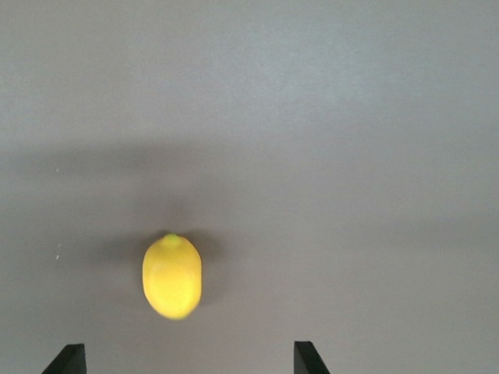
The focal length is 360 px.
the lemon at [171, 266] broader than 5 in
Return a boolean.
False
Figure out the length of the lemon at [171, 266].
3.3 in.
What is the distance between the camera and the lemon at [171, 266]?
13.3 in.
